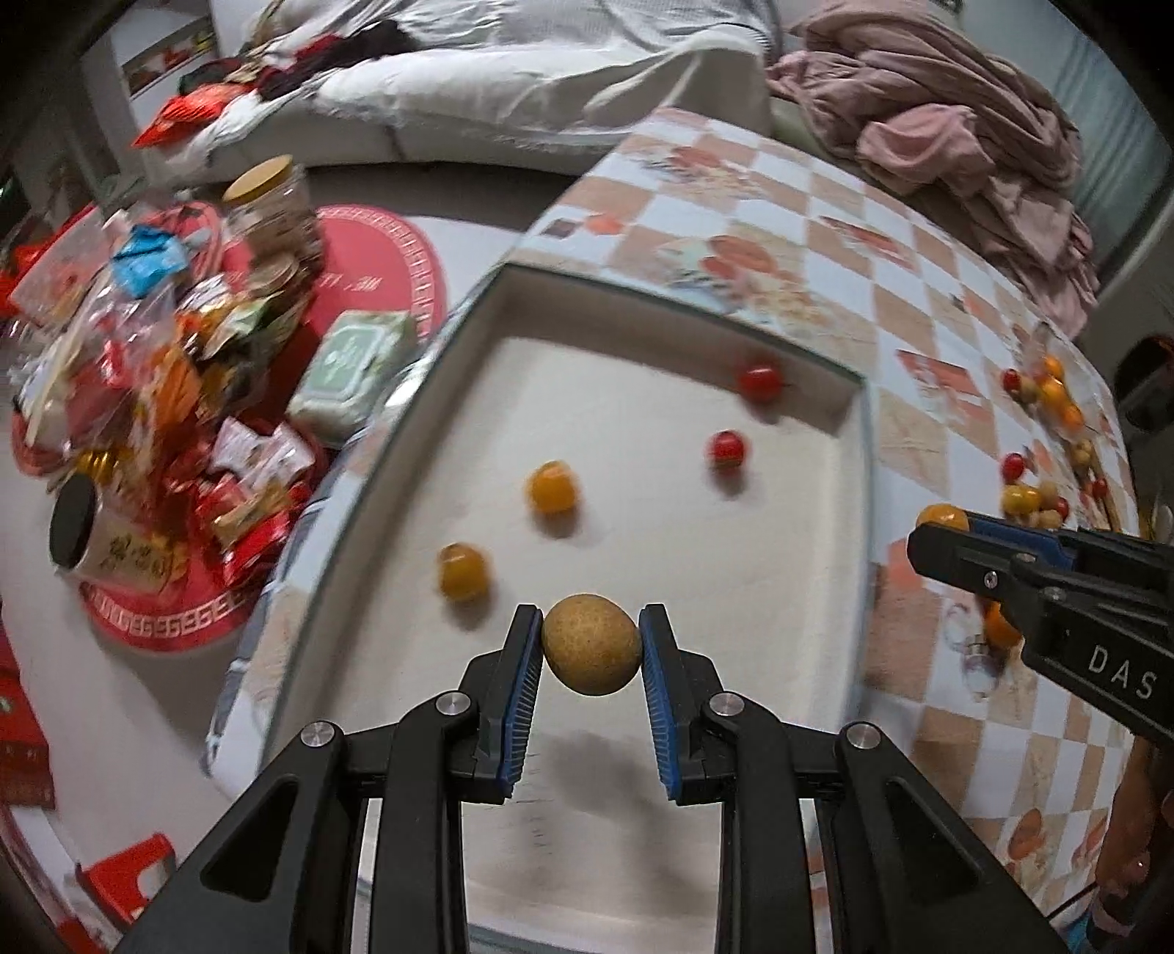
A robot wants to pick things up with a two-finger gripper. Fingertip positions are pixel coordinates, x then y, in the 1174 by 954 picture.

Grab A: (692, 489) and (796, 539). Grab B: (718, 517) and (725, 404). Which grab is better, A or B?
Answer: B

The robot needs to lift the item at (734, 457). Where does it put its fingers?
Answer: [[690, 434], [756, 482]]

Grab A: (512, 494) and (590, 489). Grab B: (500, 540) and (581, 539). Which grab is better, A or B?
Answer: A

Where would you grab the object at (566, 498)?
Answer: [[503, 499], [602, 498]]

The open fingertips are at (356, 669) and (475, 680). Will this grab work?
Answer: No

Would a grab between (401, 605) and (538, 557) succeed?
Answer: Yes

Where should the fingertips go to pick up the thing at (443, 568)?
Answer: [[420, 578], [517, 576]]

